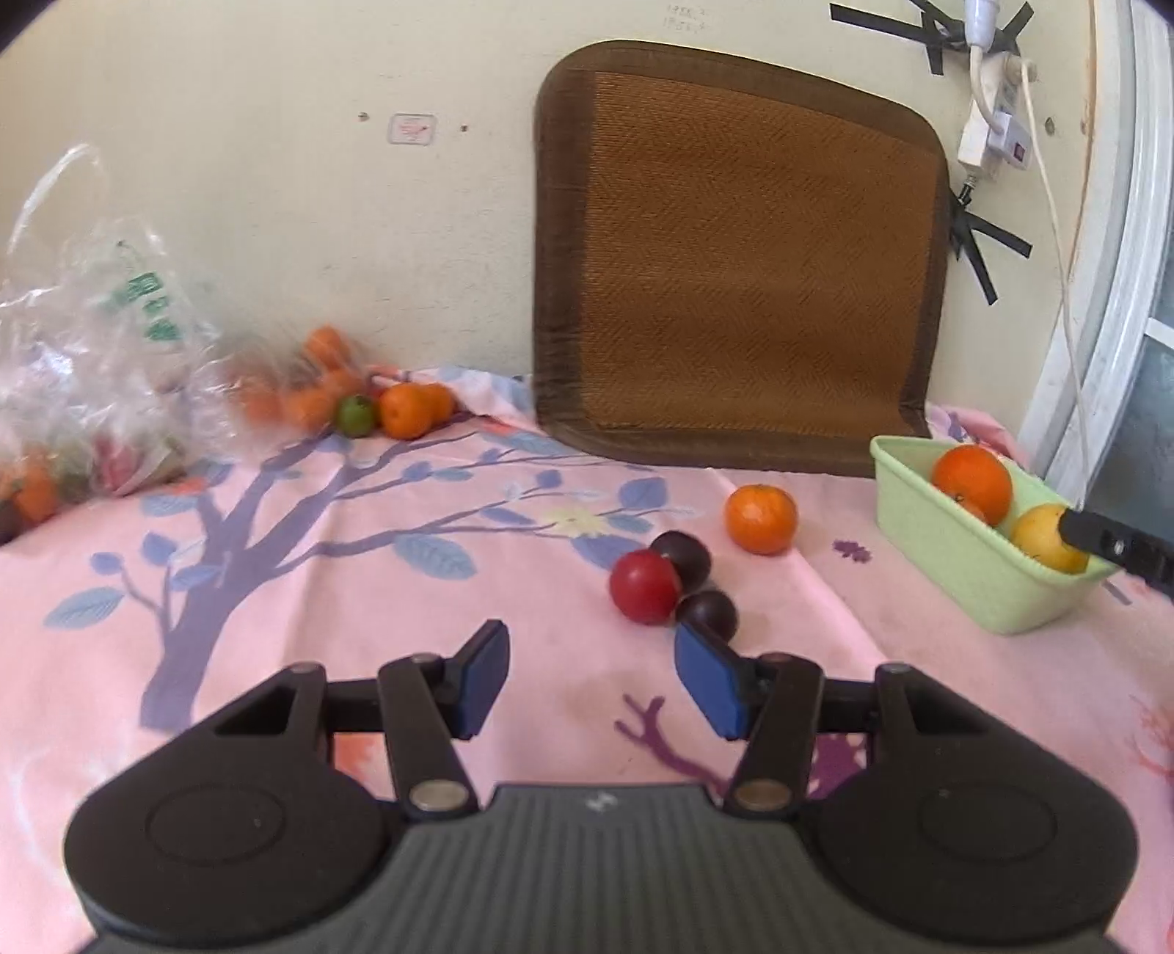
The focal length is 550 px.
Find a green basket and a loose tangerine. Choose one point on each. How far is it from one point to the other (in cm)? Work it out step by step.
Green basket: pixel (946, 543), depth ≈ 26.6 cm
Loose tangerine: pixel (761, 519), depth ≈ 26.9 cm
Offset in the image plane ≈ 11.6 cm
Depth offset = 26.9 - 26.6 = 0.3 cm
Straight-line distance = √(offset in the image plane² + depth offset²) = √(11.6² + 0.3²) = 11.6 cm
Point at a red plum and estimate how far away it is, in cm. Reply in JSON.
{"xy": [644, 587], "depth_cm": 21.0}
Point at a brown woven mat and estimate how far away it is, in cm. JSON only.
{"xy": [742, 257], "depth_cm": 39.4}
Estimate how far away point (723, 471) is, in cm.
38.4
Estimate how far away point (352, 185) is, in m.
0.324
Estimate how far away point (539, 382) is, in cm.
42.3
